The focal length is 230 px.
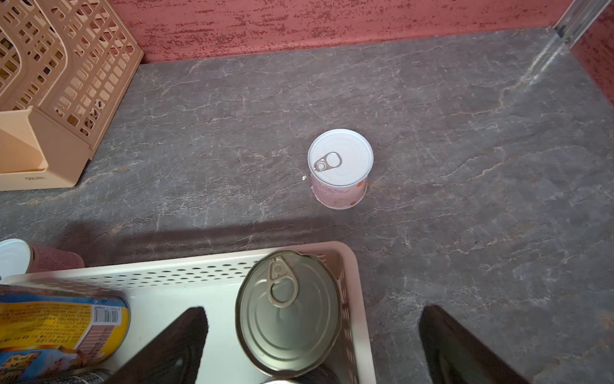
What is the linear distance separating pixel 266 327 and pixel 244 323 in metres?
0.02

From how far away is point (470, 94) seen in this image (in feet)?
1.20

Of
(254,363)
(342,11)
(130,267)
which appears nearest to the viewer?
(254,363)

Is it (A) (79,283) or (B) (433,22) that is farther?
(B) (433,22)

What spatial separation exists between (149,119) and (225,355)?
1.264ft

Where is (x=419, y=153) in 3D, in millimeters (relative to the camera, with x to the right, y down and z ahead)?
(161, -52, 330)

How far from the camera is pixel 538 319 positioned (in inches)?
9.13

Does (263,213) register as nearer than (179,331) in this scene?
No

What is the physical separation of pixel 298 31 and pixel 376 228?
0.40m

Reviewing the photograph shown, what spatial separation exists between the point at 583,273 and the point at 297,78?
455 millimetres

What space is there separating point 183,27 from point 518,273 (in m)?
0.66

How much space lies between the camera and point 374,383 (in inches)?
6.19

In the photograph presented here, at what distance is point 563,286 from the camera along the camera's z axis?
24.1 centimetres

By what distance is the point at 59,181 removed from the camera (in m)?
0.35

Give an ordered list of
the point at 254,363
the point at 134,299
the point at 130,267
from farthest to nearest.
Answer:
the point at 134,299
the point at 130,267
the point at 254,363

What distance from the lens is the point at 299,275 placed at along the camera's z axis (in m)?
0.17

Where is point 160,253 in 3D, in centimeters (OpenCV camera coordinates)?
(-19.0, 7.5, 30.5)

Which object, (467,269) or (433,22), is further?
(433,22)

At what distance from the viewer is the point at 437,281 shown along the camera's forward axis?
10.09 inches

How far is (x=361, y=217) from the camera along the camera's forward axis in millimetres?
298

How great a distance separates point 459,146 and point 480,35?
255 millimetres

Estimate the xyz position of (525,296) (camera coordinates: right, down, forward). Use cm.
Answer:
(23.0, 10.2, 24.2)

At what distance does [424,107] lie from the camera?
36.6cm
